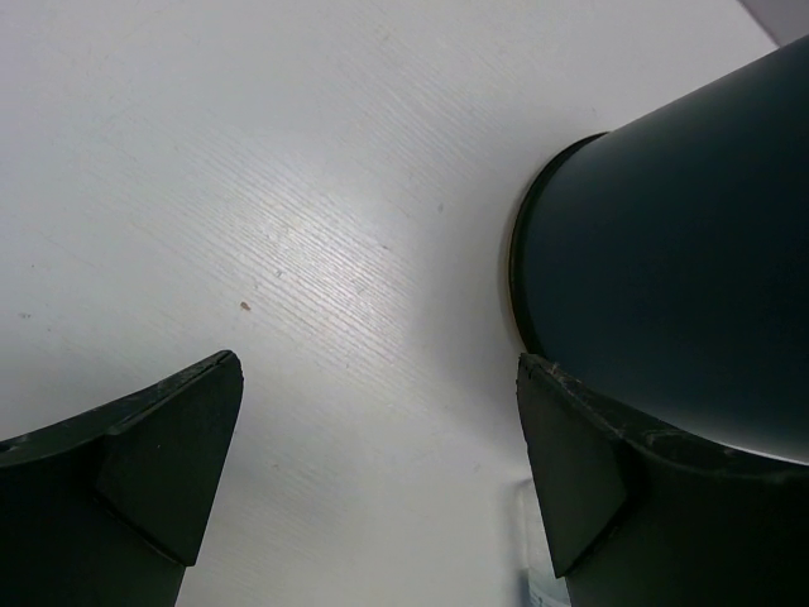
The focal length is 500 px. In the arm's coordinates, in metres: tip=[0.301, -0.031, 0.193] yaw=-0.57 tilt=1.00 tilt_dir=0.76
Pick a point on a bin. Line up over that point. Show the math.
Bin: pixel (683, 253)
Where the gripper would land: (288, 353)
Offset right in the picture ~ 0.151 m
Offset up in the picture ~ 0.047 m
Picture right, in the arm's axes = (cos(yaw), sin(yaw)) = (cos(-0.57), sin(-0.57)) = (0.842, -0.540)
Picture up, in the arm's axes = (-sin(yaw), cos(yaw)) = (0.540, 0.842)
Move = offset right * picture right + offset up * picture up = 0.151 * (0.842, -0.540) + 0.047 * (0.540, 0.842) = (0.153, -0.042) m
Target = tip + move = (0.301, -0.031) + (0.153, -0.042) = (0.454, -0.073) m
Distance to move = sqrt(0.153**2 + (-0.042)**2) = 0.159 m
Lined up to begin with (within 0.02 m)? 0.159 >= 0.02, so no
